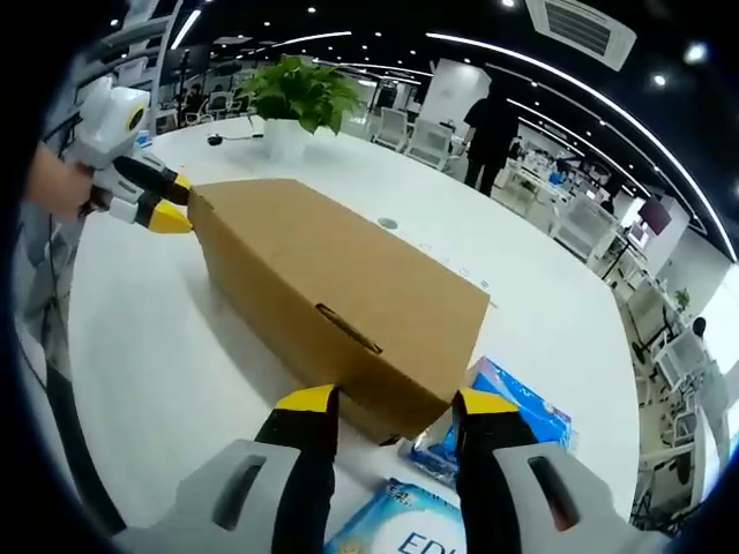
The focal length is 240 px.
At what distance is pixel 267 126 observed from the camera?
1.765 feet

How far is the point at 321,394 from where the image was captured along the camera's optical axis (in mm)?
100

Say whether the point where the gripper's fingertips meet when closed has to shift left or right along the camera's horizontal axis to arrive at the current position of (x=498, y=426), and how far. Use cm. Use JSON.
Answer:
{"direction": "right", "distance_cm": 2.9}

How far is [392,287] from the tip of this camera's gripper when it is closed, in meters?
0.06

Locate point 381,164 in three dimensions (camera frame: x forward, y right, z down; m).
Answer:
(0.773, -0.021, -0.403)

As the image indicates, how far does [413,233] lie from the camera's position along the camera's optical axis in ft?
1.51

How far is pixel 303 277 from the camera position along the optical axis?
130 millimetres

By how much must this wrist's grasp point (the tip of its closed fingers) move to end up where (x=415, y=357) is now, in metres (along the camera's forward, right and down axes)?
(-0.017, 0.002, -0.020)

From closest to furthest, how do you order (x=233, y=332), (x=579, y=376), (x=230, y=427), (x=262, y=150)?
(x=230, y=427) < (x=233, y=332) < (x=579, y=376) < (x=262, y=150)

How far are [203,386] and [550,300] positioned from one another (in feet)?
1.92

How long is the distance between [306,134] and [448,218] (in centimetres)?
48.1

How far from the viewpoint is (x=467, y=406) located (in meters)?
0.09

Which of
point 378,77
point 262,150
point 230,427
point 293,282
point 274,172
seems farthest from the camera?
point 378,77

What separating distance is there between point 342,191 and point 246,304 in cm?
42.2

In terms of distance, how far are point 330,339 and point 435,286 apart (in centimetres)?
9.5

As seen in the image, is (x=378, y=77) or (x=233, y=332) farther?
(x=378, y=77)

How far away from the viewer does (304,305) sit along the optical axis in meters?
0.12

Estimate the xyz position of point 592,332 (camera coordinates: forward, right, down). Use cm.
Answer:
(40.0, 46.7, 11.7)

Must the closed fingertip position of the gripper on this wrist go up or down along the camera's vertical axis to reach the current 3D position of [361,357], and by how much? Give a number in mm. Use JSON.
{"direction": "up", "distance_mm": 21}

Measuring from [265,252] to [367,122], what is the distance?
17.773 feet

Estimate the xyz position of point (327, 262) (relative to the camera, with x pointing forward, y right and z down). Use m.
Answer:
(0.152, -0.038, -0.012)

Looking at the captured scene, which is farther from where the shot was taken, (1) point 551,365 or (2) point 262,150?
(2) point 262,150

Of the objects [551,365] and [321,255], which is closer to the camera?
[321,255]

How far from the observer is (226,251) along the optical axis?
0.504 feet

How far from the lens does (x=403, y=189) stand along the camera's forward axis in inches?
24.77

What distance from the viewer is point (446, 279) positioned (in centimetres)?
20.0

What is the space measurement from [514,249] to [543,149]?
5853mm
